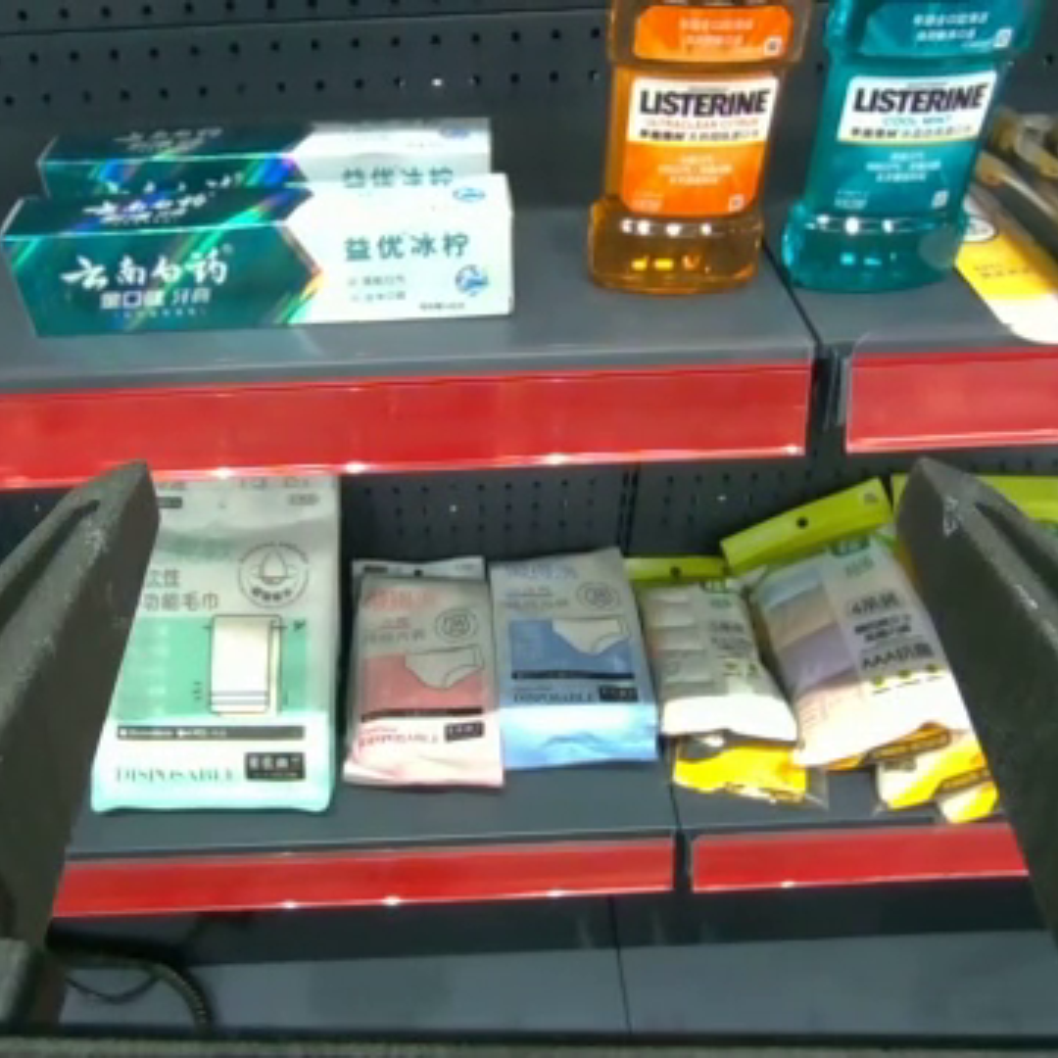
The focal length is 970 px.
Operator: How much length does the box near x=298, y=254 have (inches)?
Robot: 8.0 inches
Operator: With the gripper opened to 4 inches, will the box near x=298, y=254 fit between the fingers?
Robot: Yes
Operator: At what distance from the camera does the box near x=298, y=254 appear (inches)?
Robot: 15.5 inches
